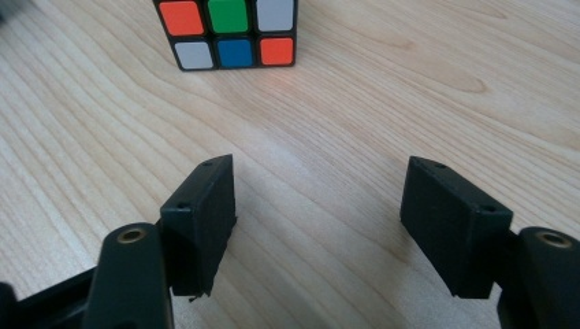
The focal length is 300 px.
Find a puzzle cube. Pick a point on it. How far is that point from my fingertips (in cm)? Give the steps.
Where the fingertips would meet: pixel (313, 181), depth ≈ 11.2 cm
Puzzle cube: pixel (226, 33), depth ≈ 12.6 cm
Forward = object depth − fingertip depth = 12.6 − 11.2 = 1.4 cm
Right of the fingertips ≈ -3.6 cm
Down from the fingertips ≈ -6.2 cm
Total distance = √(forward² + right² + down²) = √(1.4² + (-3.6)² + (-6.2)²) = 7.3 cm
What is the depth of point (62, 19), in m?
0.160
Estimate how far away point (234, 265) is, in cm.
9.8
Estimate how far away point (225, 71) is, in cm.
14.2
